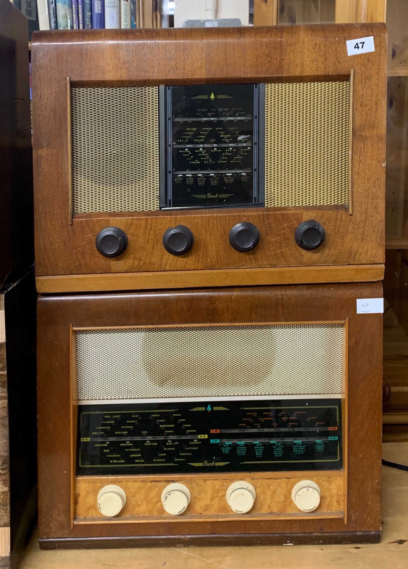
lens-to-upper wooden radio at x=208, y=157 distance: 114.1 cm.
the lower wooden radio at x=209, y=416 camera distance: 117.9 cm.
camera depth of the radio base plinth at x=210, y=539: 118.1 cm.
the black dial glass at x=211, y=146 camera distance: 113.8 cm.
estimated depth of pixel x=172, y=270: 114.7 cm.
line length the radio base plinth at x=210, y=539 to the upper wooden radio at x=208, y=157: 55.0 cm.
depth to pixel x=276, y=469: 118.4 cm.
